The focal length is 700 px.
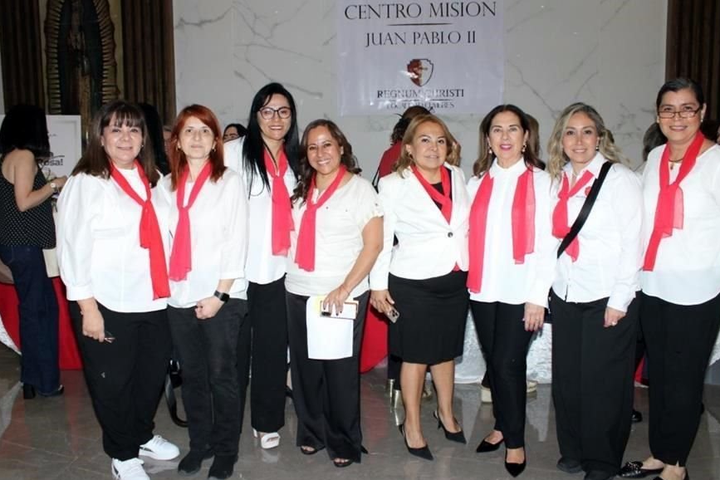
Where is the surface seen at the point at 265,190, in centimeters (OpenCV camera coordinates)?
(-42, -22, 312)

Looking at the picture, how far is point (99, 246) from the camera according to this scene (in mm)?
2769

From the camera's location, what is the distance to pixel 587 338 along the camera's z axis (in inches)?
116

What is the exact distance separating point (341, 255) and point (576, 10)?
414cm

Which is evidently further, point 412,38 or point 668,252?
point 412,38

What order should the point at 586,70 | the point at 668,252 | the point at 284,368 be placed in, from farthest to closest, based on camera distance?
the point at 586,70 > the point at 284,368 > the point at 668,252

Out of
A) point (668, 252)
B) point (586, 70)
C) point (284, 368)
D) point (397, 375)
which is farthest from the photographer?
point (586, 70)

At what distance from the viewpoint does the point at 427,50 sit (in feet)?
20.3

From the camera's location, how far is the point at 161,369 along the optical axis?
10.1ft

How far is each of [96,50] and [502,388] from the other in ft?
16.6

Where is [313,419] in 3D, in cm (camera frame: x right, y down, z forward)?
(-22, 86, 334)

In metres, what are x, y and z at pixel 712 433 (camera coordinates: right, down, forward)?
(1.82, 1.00, 3.60)

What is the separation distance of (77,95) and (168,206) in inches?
160

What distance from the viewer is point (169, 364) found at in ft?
12.2

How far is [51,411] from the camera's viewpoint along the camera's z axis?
3.96 metres

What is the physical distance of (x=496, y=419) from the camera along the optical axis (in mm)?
3456

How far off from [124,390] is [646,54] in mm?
5190

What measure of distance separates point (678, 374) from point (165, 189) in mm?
2301

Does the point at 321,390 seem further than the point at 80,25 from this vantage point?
No

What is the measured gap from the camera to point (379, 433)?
11.9 ft

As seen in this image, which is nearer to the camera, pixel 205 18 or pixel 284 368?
pixel 284 368

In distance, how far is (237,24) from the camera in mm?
6327

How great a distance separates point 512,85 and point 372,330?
2.97m
